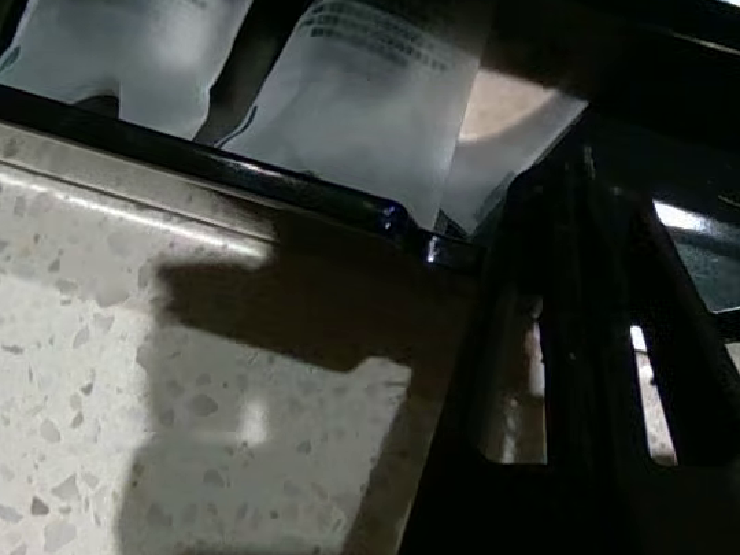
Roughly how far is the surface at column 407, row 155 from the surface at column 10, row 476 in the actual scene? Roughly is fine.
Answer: 89 millimeters
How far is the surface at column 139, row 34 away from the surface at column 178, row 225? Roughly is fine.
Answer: 41 millimeters
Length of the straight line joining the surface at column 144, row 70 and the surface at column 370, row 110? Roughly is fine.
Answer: 34 millimeters
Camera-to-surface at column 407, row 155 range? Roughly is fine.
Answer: 132 millimeters
